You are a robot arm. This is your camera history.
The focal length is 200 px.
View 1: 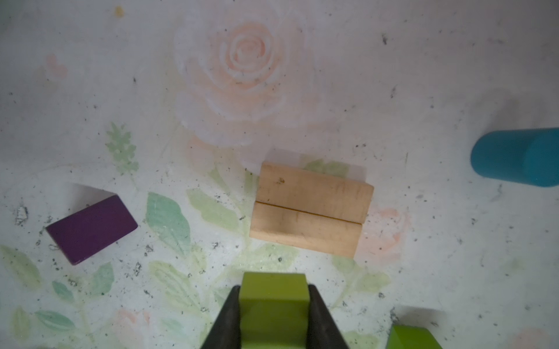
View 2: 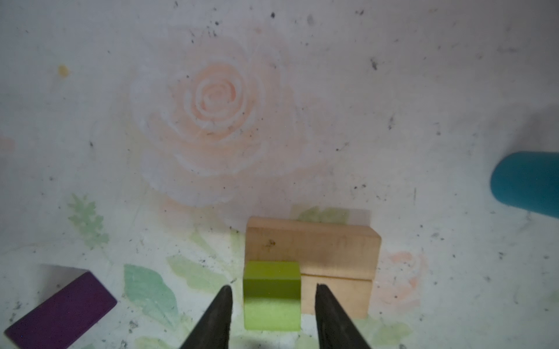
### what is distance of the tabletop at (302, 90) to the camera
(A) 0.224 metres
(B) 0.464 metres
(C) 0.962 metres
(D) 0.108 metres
D

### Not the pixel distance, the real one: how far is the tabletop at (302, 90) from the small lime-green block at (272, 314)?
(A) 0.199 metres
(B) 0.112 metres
B

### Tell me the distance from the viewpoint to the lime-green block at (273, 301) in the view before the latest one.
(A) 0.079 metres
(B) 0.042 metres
A

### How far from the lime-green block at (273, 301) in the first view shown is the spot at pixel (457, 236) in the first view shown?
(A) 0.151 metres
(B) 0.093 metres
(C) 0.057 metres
A

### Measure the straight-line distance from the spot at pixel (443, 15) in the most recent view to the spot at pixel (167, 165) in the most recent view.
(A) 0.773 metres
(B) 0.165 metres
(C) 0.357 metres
B

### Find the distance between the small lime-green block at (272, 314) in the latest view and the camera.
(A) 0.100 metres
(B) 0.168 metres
A

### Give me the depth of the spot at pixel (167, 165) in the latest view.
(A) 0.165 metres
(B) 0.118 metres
B

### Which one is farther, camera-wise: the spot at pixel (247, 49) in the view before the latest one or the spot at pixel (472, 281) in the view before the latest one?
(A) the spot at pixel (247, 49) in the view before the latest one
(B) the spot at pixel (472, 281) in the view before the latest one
B

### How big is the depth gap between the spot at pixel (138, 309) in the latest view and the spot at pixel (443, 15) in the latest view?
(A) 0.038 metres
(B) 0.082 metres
A

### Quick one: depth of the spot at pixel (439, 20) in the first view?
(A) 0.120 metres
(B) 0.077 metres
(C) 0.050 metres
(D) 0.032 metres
A

